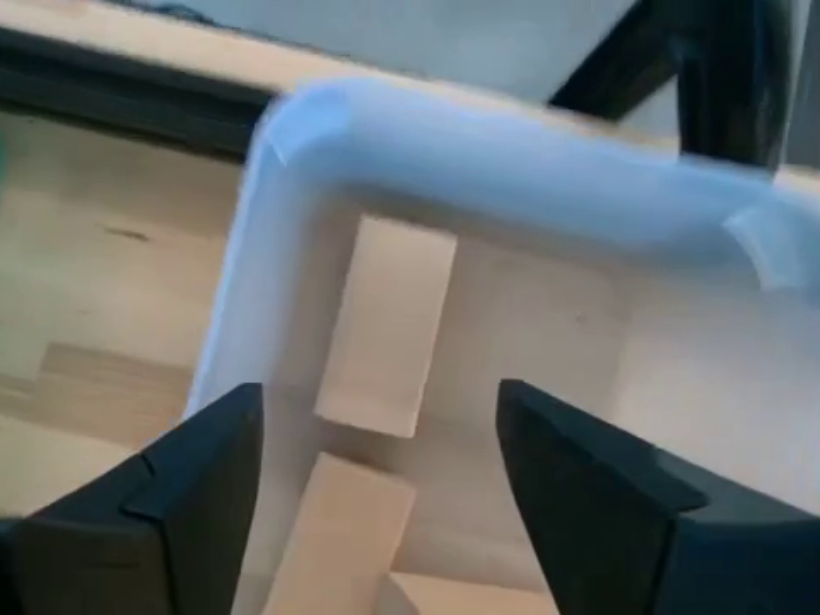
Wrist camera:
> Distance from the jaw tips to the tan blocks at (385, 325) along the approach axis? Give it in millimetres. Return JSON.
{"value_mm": 56}
